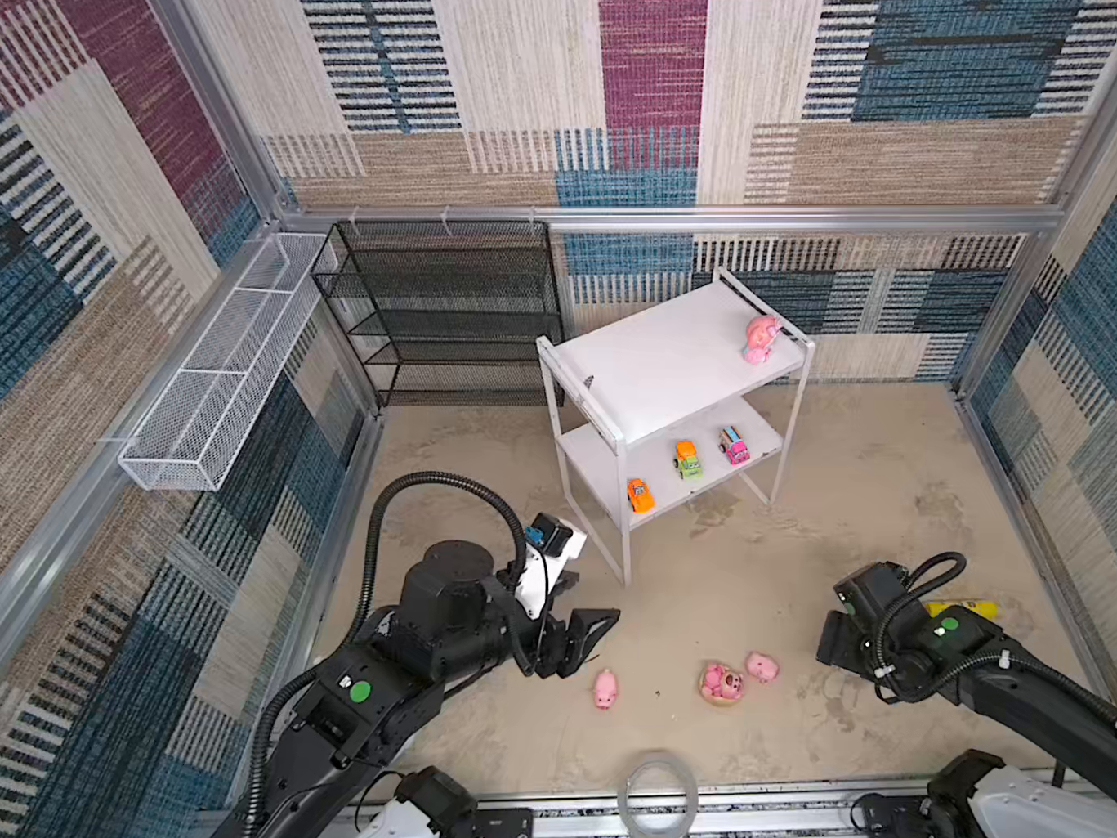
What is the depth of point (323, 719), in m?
0.46
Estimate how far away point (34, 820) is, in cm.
57.2
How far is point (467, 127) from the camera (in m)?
0.87
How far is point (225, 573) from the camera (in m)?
0.84
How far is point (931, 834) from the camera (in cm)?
73.9
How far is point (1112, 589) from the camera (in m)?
0.89
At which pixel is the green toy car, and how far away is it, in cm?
(686, 459), 88.2 cm
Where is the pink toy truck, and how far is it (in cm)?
(737, 453), 89.8 cm
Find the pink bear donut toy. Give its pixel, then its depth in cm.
(721, 685), 83.7 cm
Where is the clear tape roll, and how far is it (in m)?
(681, 768), 0.775 m
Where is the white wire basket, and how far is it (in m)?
(189, 436), 0.718 m
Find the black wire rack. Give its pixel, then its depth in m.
(435, 311), 1.120 m
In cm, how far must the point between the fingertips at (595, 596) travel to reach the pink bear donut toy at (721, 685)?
27.4
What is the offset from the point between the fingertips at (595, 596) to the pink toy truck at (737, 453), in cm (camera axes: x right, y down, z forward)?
18.8, -15.5, 22.2
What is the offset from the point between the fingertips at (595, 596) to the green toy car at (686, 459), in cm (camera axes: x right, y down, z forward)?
11.3, -14.6, 20.6
